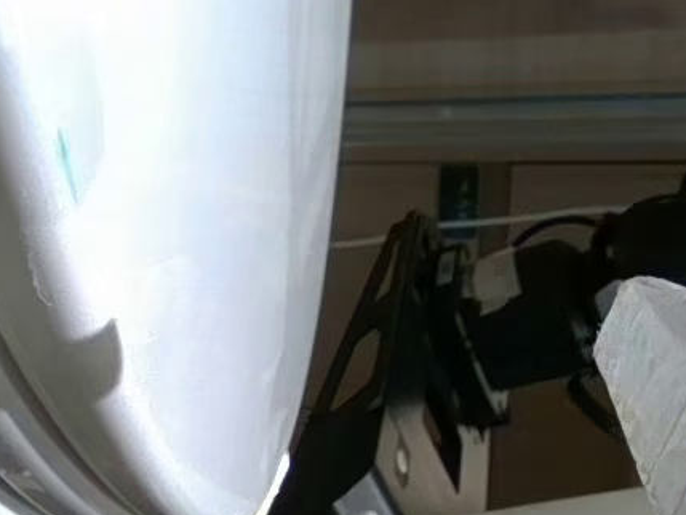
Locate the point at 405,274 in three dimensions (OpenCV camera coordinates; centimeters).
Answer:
(3.5, 1.1, 63.7)

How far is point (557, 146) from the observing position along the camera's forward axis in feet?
4.14

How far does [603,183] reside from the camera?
127.4 cm

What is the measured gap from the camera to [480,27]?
1728mm

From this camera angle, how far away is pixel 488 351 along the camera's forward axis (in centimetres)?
67.4

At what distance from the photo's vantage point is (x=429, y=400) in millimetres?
619

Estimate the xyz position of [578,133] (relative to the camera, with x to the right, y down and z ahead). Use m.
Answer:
(0.253, -0.133, 1.256)

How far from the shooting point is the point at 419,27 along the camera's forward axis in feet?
5.70

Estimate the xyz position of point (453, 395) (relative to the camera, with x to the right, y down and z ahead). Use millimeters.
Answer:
(66, 87, 667)

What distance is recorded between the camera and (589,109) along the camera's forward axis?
49.05 inches

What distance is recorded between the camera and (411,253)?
2.142 feet

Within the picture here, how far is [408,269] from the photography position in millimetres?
641
